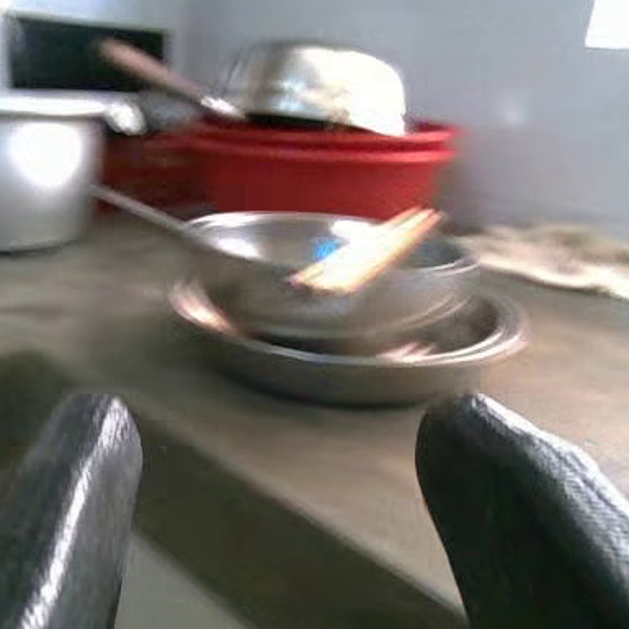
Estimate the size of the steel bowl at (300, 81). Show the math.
Real size ≈ 17.3 cm
Edge pixels: (225, 73), (404, 93)
Size in pixels = √((404 - 225)² + (93 - 73)²) = 180 px
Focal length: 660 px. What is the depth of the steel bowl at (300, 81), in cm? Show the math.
Distance from the camera = focal length · real size / size in pixels = 660 · 17.3 / 180 = 63.4 cm
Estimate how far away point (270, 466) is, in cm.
26.9
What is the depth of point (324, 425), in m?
0.302
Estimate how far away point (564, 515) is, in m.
0.065
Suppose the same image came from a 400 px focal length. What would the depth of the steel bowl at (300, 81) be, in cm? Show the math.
Distance from the camera = focal length · real size / size in pixels = 400 · 17.3 / 180 = 38.4 cm
